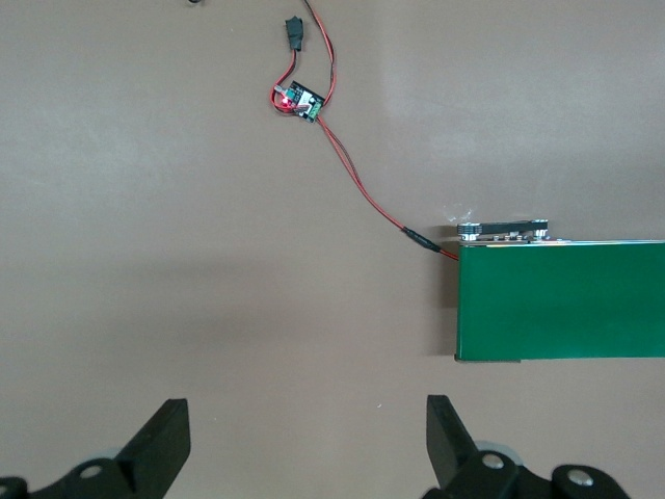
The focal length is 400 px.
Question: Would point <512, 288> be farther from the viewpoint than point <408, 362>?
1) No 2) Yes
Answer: 1

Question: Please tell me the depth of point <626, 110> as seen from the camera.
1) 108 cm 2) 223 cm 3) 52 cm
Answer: 3

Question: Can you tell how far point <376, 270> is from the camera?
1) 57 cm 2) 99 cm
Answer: 1

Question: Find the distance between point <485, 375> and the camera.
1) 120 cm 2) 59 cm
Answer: 2

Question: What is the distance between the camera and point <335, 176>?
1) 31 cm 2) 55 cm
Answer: 2

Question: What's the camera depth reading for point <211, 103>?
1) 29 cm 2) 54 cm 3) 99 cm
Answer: 2

